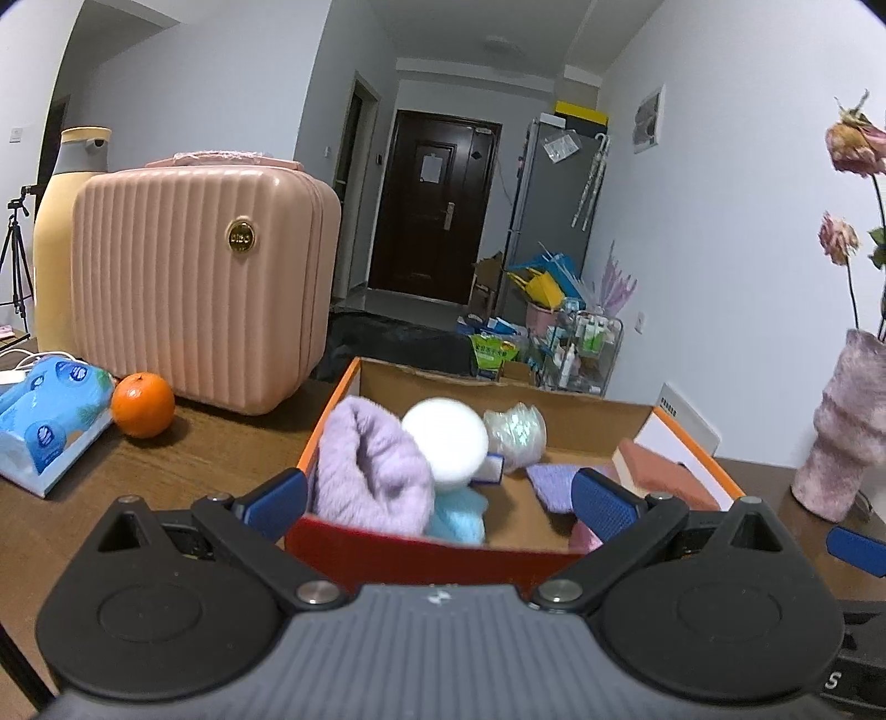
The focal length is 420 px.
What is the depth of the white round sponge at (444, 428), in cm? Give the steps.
Physical size ≈ 5.9 cm
Opposite edges: (429, 399), (470, 478)
Size in the image = √((470 − 429)² + (478 − 399)²) = 89 px
Depth = focal length × physical size / size in the image = 420 × 5.9 / 89 = 27.8 cm
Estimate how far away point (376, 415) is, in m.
0.245
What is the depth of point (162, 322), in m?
0.333
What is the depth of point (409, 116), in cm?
404.3
